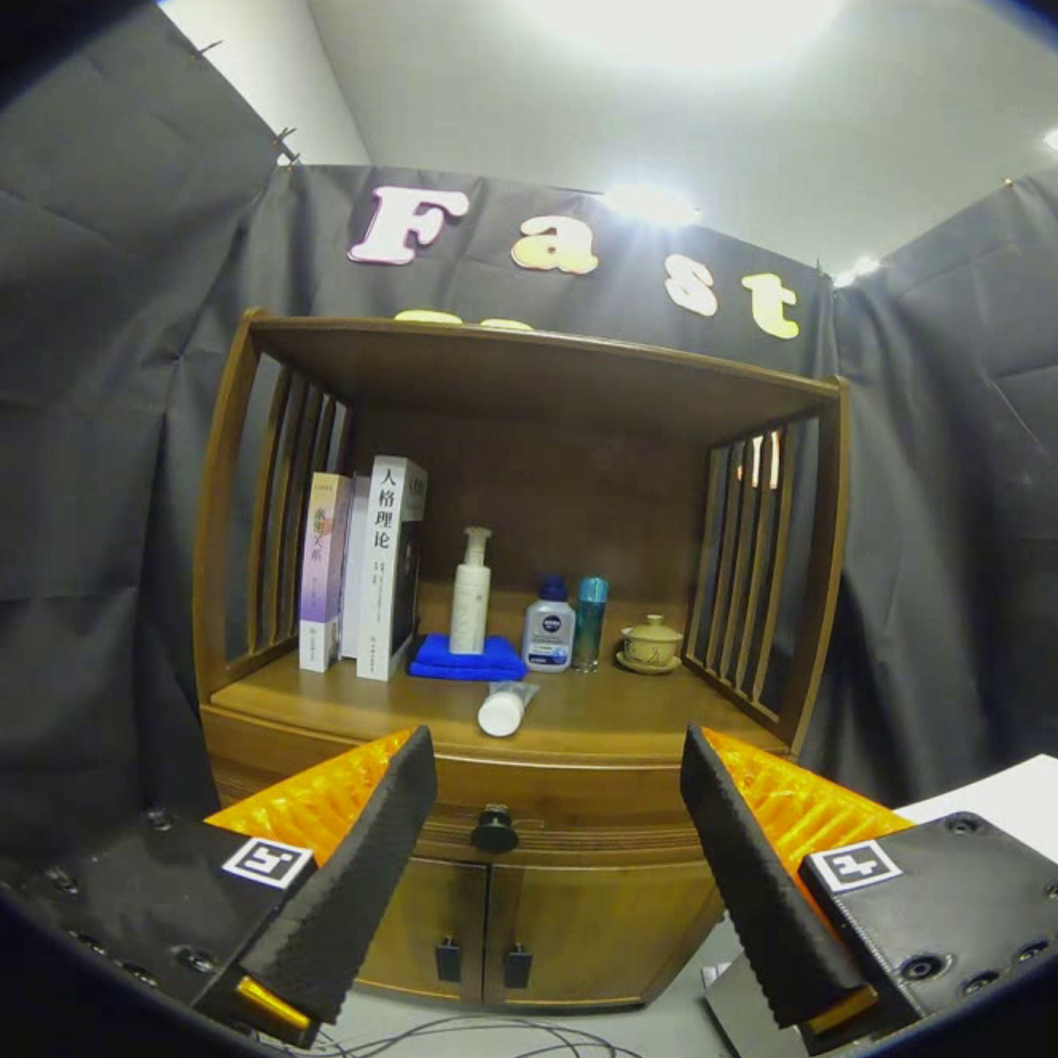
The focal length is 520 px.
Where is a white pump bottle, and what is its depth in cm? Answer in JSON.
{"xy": [472, 577], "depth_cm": 60.9}
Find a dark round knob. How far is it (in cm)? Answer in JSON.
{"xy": [493, 837], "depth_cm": 31.3}
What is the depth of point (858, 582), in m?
1.050
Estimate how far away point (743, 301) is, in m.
1.396
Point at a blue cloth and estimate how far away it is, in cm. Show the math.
Position in the image: (493, 665)
Opposite edges: (413, 656), (520, 659)
Apparent span = sqrt((520 - 413)^2 + (659 - 656)^2) = 107 px
True span: about 12.1 cm
Distance = focal length * true span / apparent span = 520 * 12.1 / 107 = 58.8 cm
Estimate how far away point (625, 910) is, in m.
0.368
